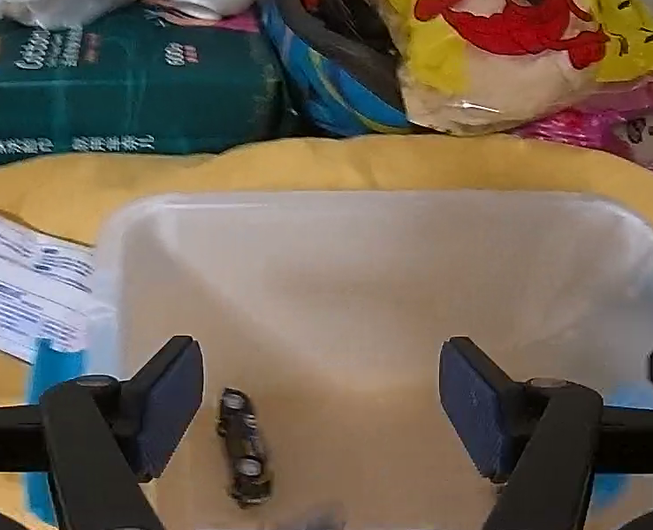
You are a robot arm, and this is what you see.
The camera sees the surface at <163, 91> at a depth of 42 centimeters.
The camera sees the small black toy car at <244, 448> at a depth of 30 centimeters.
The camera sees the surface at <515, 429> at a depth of 10 centimeters.
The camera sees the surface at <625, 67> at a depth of 40 centimeters.
